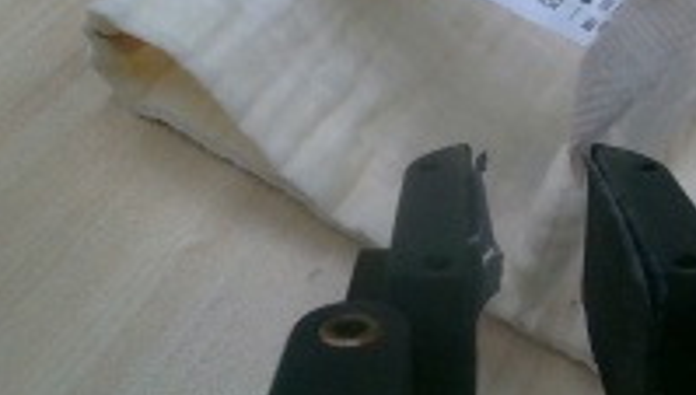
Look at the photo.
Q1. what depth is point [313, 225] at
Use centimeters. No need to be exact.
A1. 16 centimeters.

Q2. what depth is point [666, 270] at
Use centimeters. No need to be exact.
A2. 7 centimeters.

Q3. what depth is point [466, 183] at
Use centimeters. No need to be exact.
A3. 9 centimeters.

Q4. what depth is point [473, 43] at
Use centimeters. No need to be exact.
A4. 14 centimeters.

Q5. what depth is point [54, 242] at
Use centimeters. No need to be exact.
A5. 15 centimeters.

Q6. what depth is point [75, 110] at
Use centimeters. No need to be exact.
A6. 17 centimeters.

